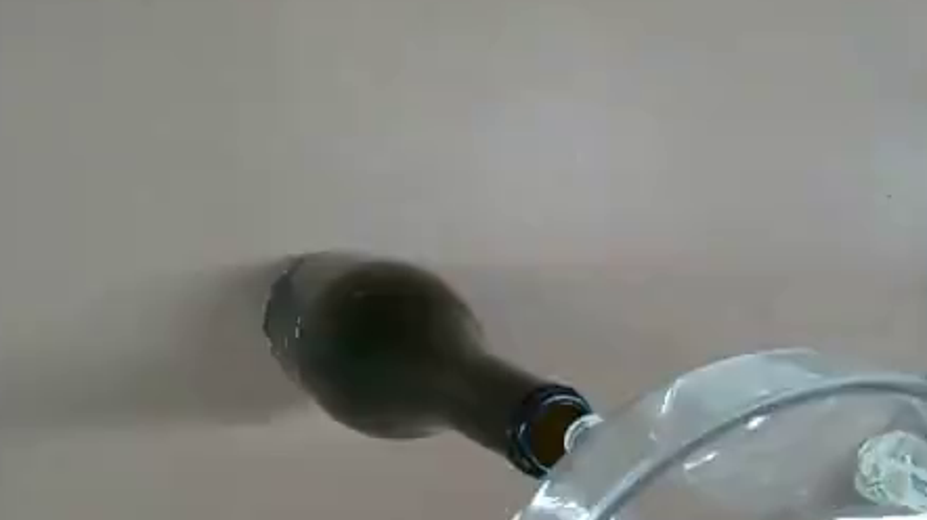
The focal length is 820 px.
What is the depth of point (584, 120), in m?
0.553
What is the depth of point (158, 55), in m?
0.436
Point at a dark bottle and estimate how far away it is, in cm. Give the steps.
Location: (374, 334)
Edge pixels: (365, 432), (468, 308)
Span in pixels = √((468 − 365)² + (432 − 308)²) = 161 px
Real span ≈ 7.1 cm
Depth = focal length × real span / span in pixels = 820 × 7.1 / 161 = 36.2 cm
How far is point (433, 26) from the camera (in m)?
0.497
